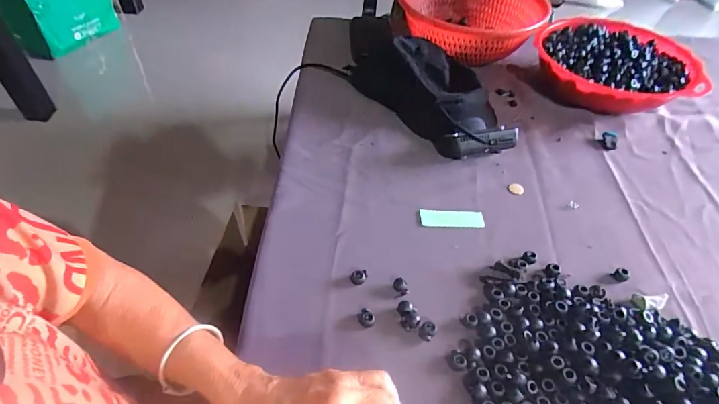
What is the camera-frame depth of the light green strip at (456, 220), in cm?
50.9
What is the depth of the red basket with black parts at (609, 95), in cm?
66.3
